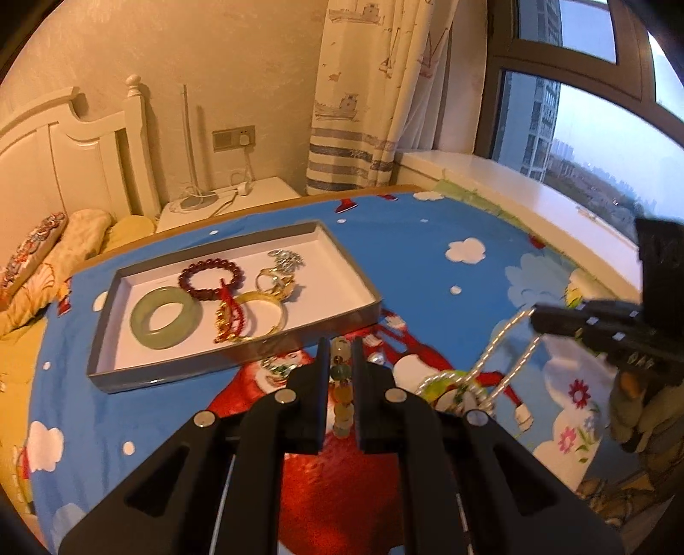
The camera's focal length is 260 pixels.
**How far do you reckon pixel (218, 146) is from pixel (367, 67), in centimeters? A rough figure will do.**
64

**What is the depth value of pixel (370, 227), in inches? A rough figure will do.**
16

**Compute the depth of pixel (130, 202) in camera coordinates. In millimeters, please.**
772

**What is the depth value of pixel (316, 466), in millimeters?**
148

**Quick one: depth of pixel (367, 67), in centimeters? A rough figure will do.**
64

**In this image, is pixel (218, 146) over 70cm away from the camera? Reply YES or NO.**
YES

